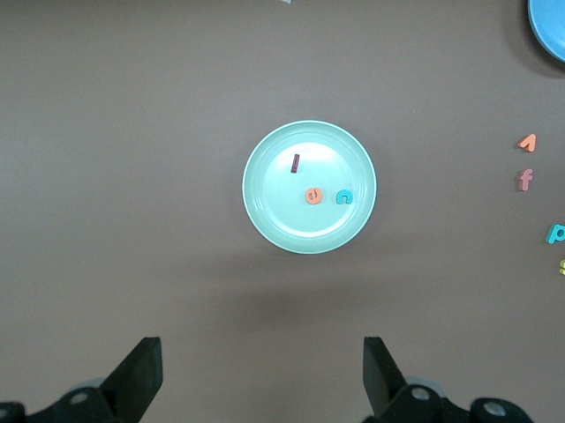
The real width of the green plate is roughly 19.7 centimeters.
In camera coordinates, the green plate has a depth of 53.0 centimeters.
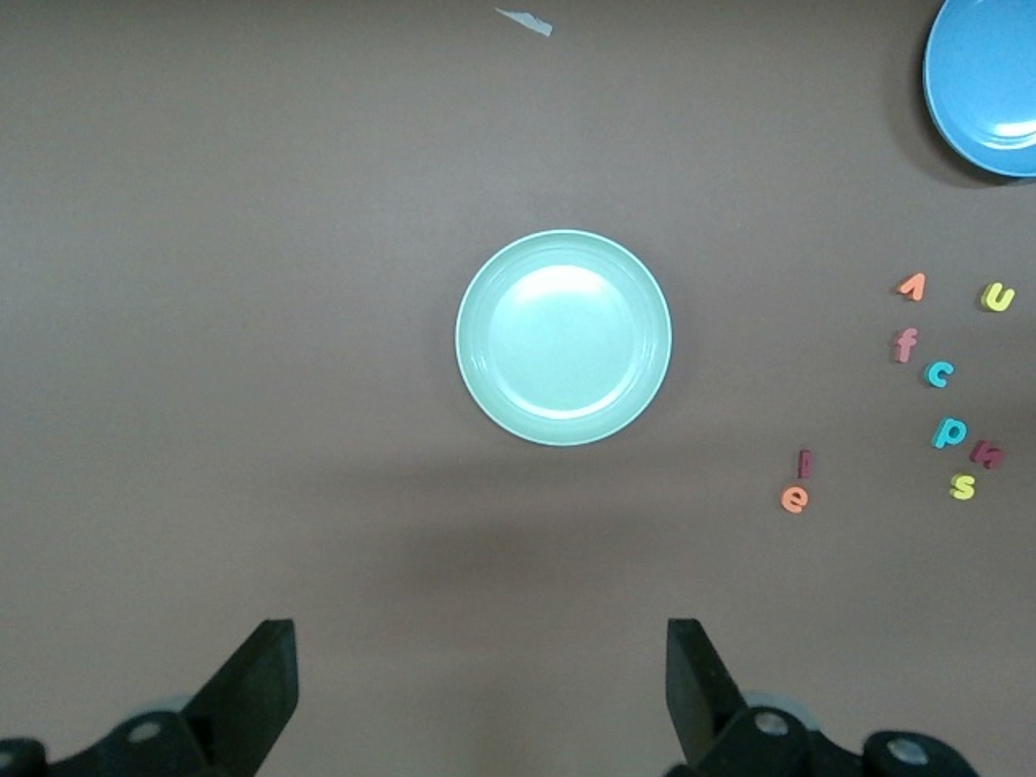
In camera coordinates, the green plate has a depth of 59.4 centimeters.
